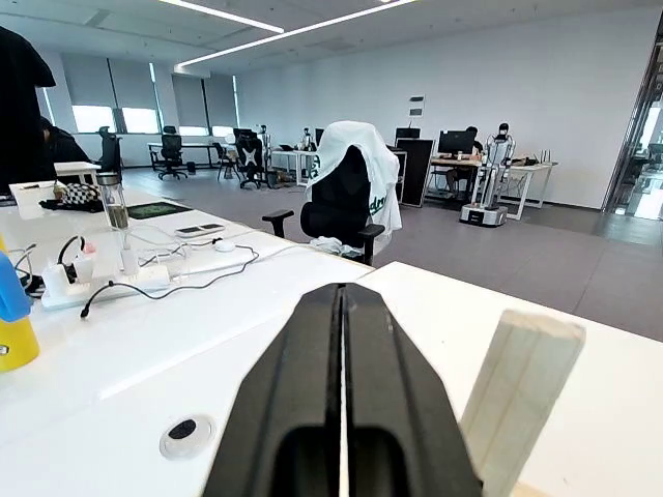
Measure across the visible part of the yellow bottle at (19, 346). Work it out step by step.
Real size ≈ 6.3 cm
Opposite edges: (19, 320), (19, 367)
Size in pixels = 367 − 320 = 47 px
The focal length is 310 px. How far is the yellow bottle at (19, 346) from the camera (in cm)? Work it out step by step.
Distance from the camera = focal length × real size ÷ size in pixels = 310 × 6.3 ÷ 47 = 41.6 cm
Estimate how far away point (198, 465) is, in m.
0.302
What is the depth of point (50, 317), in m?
0.517
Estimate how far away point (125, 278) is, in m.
0.642
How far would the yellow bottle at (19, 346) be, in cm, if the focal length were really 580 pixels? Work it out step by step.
Distance from the camera = focal length × real size ÷ size in pixels = 580 × 6.3 ÷ 47 = 77.7 cm
